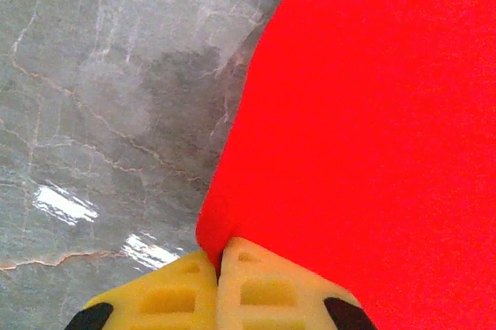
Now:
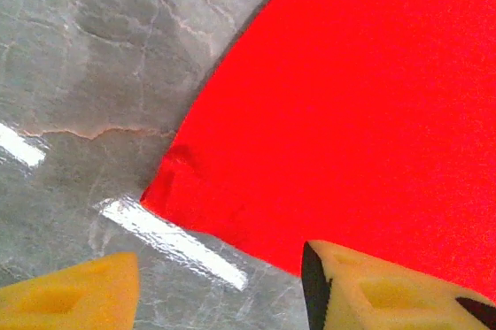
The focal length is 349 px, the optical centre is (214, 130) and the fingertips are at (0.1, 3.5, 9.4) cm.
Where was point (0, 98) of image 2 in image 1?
out of view
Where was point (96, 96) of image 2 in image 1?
[53, 232]
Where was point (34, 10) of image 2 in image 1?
out of view
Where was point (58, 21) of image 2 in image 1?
[16, 180]
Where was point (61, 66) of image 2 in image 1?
[24, 212]
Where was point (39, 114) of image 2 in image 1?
[12, 251]
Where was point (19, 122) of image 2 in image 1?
out of view
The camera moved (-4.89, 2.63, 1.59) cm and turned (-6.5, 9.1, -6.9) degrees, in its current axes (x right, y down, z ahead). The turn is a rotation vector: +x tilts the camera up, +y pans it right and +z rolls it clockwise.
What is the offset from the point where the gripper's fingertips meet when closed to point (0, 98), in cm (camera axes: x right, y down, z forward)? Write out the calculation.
Match in image 1: out of view, so can't triangulate
Depth ≈ 10.4 cm
Right of the camera = (x - centre x) × depth / focal length = (0 - 214) × 10.4 / 349 = -6.4 cm
Down from the camera = (y - centre y) × depth / focal length = (98 - 130) × 10.4 / 349 = -1.0 cm
Offset = (right, down, depth) - fingertips = (-6.4, -1.0, 10.4) - (0.1, 3.5, 9.4) = (-6.5, -4.5, 1.0) cm
Would the fingertips close on that exact spot? no
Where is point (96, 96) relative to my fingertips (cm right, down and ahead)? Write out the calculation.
Match in image 1: (53, 232)
Lens distortion: small
Corrected for the turn = (53, 232) rotated by (6.5, -9.1, 6.9) degrees = (-25, 173)
Shift in x = -25 - 96 = -121 px
Pixels from centre = -25 - 214 = -239 px
Depth = (focal length × move right - pixels from centre × move ahead) / shift = (349 × (-4.89) - (-239) × 1.59) / (-121) = (-1706.61 - (-380.01)) / (-121) = -1326.6 / (-121) = 11.0 cm
Right of the camera = (x - centre x) × depth / focal length = (96 - 214) × 11.0 / 349 = -3.7 cm
Down from the camera = (y - centre y) × depth / focal length = (96 - 130) × 11.0 / 349 = -1.1 cm
Offset = (right, down, depth) - fingertips = (-3.7, -1.1, 11.0) - (0.1, 3.5, 9.4) = (-3.8, -4.6, 1.6) cm
Would the fingertips close on that exact spot? no
